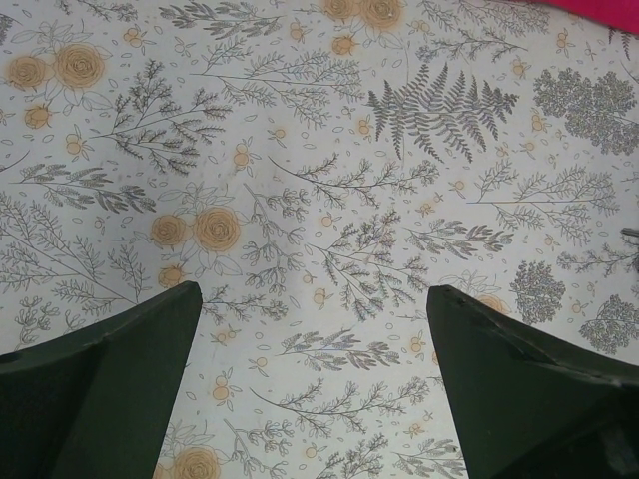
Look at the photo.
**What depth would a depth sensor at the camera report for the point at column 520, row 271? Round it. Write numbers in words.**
Thirty-seven centimetres.

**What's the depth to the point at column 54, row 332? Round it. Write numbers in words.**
Thirty-one centimetres.

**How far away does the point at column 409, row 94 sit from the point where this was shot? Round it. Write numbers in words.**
Thirty-seven centimetres.

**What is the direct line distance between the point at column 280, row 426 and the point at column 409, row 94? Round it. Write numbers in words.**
Thirty-three centimetres.

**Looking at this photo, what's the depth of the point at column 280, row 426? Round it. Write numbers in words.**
Thirty-three centimetres.

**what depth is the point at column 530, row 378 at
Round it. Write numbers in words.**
Eight centimetres.

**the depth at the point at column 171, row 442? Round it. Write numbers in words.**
Thirty-two centimetres.

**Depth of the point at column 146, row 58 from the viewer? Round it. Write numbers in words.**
Thirty-four centimetres.

